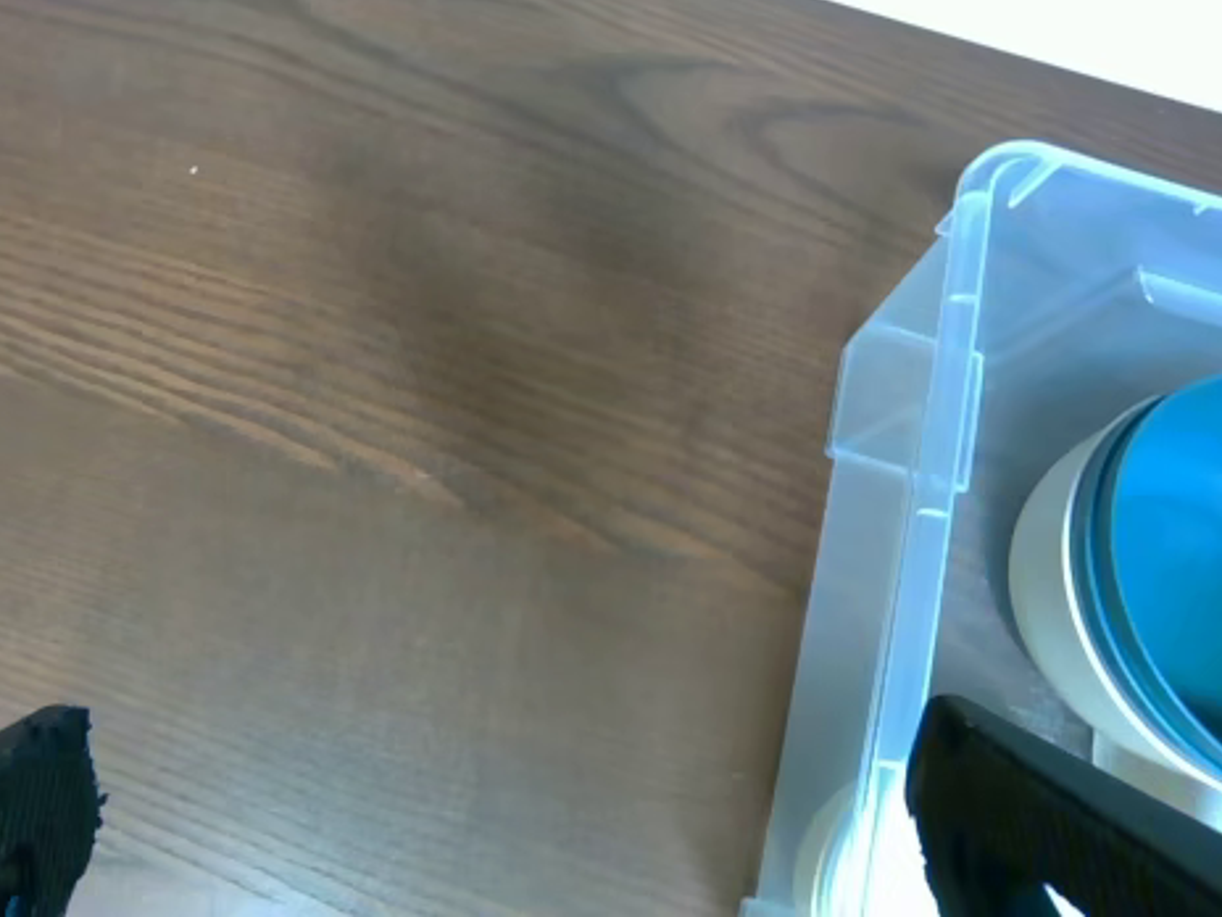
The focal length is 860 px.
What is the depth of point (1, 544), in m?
0.376
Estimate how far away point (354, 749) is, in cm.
36.5
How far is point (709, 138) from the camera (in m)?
0.467
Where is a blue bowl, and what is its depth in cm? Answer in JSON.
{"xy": [1202, 552], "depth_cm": 38.0}
